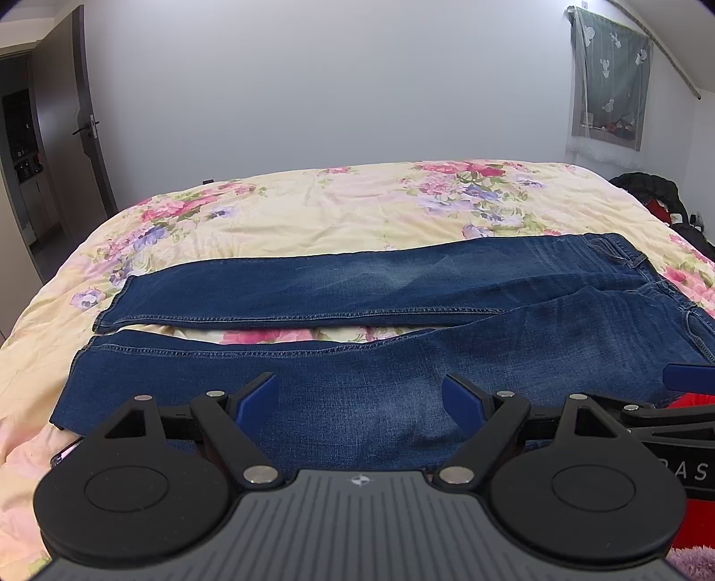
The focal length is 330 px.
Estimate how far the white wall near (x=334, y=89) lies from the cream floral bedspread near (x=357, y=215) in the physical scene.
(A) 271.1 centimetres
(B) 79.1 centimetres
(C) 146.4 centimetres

(C)

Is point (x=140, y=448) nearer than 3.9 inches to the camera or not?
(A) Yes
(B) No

(A)

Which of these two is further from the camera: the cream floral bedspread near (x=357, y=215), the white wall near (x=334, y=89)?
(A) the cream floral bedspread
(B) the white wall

(B)

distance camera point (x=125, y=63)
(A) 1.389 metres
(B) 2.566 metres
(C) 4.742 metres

(A)

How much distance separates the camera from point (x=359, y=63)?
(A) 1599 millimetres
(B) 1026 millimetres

(A)

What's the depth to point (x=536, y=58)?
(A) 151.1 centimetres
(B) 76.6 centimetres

(A)

